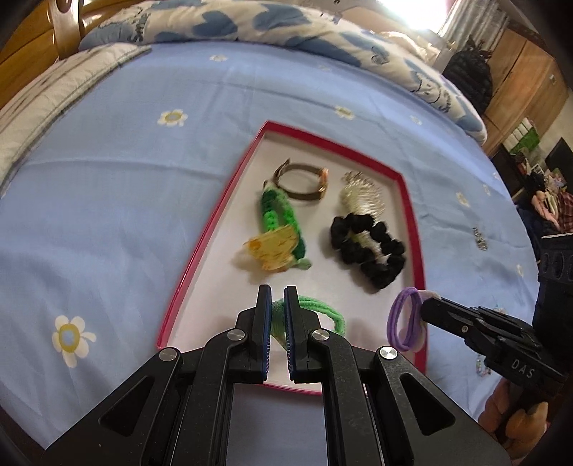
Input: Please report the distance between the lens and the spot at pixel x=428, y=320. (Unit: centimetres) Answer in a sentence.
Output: Measured from the camera, the spot at pixel x=428, y=320 is 12.6 cm away.
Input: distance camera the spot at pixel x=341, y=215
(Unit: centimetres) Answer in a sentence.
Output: Measured from the camera, the spot at pixel x=341, y=215 is 24.3 cm away.
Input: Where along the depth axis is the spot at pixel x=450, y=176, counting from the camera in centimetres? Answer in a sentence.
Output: The spot at pixel x=450, y=176 is at a depth of 39.6 cm.
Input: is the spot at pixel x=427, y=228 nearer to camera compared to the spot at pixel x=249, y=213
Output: nope
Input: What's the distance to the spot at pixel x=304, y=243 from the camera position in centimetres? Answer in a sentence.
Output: From the viewpoint of this photo, the spot at pixel x=304, y=243 is 21.1 cm away.
